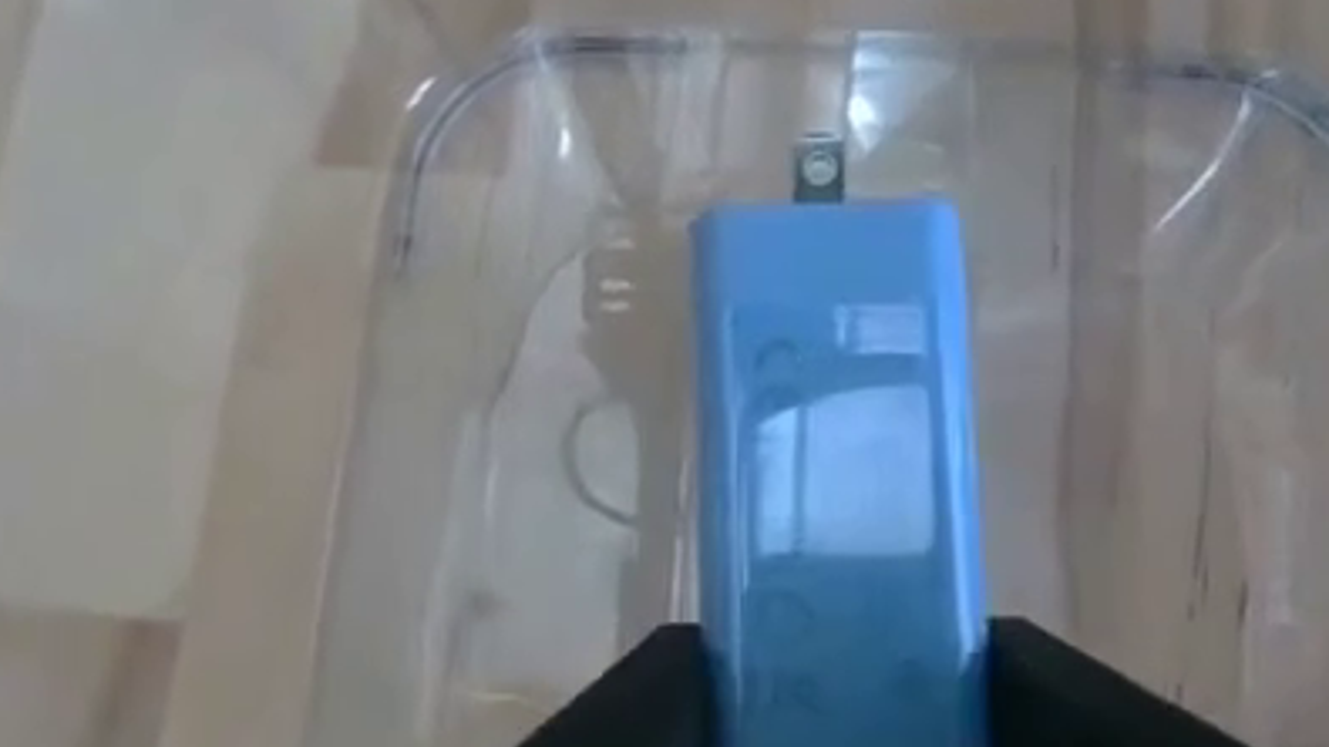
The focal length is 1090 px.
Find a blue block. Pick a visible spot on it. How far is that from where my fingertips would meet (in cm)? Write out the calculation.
Where the fingertips would meet: pixel (864, 660), depth ~ 10.9 cm
Blue block: pixel (829, 284), depth ~ 10.4 cm
Forward = object depth - fingertip depth = 10.4 - 10.9 = -0.5 cm
Right of the fingertips ~ -0.4 cm
Down from the fingertips ~ -3.7 cm
Distance = sqrt(forward**2 + right**2 + down**2) = sqrt((-0.5)**2 + (-0.4)**2 + (-3.7)**2) = 3.8 cm
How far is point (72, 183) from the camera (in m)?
0.165
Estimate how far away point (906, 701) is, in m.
0.098
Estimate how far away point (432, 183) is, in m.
0.161
